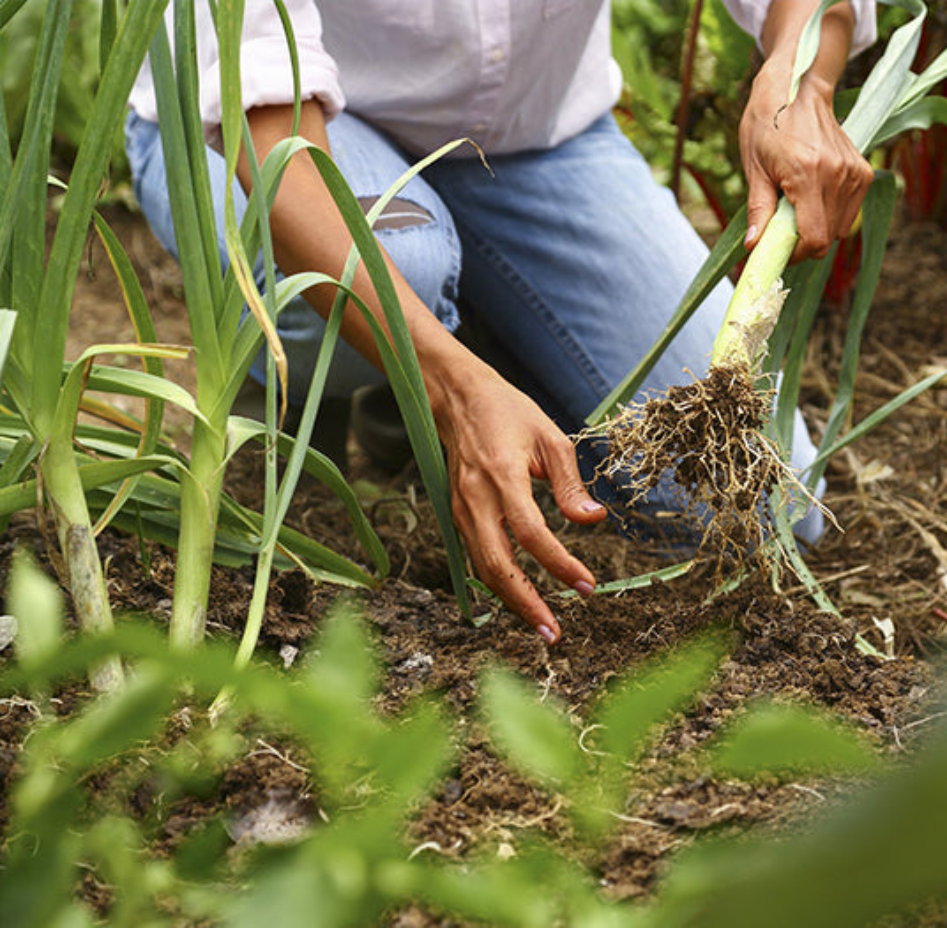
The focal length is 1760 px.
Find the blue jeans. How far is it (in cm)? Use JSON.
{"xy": [513, 267], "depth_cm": 132.8}
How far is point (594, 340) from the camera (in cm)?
129.9
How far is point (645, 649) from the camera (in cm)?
91.1
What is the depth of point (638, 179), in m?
1.35
